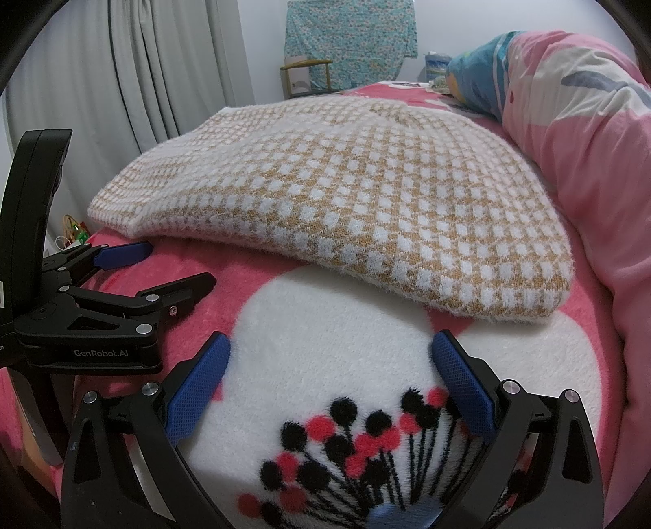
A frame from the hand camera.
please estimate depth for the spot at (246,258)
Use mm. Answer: 155
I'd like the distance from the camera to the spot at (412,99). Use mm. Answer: 735
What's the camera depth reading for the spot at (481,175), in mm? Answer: 144
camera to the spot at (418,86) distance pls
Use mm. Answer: 1014
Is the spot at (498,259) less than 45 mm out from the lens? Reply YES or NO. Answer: NO
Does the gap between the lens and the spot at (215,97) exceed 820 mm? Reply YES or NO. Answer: YES
